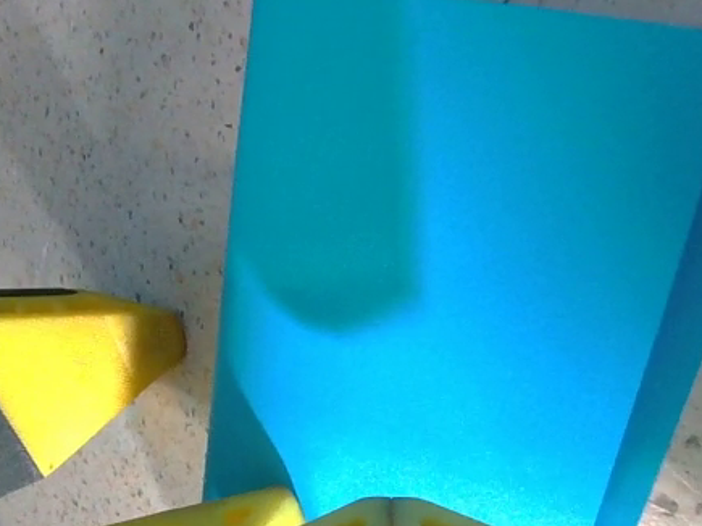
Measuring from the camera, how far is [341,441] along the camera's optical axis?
0.117 metres

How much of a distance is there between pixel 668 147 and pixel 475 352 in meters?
0.042

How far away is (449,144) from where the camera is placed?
3.78 inches

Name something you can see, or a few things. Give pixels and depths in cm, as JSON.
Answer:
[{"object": "cyan paper", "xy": [480, 242], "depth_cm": 9.7}]

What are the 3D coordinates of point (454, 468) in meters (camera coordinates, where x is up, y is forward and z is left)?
(-0.036, 0.107, -0.018)

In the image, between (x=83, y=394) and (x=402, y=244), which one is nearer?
(x=402, y=244)

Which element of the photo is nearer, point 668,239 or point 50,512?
point 668,239

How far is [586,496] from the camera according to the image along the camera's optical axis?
0.100 m

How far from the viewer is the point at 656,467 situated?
9.8cm

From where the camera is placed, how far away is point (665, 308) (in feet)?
0.298

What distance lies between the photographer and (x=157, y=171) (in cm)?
20.5

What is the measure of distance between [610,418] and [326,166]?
0.203 feet

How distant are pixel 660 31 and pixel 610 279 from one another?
0.113 feet

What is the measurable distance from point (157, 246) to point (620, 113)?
15.9cm

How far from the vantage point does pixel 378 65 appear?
9.9cm

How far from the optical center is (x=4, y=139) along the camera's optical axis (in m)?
0.304

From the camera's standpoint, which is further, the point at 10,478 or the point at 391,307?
the point at 10,478

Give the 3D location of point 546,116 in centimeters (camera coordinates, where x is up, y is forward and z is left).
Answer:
(2.1, 8.9, -2.8)
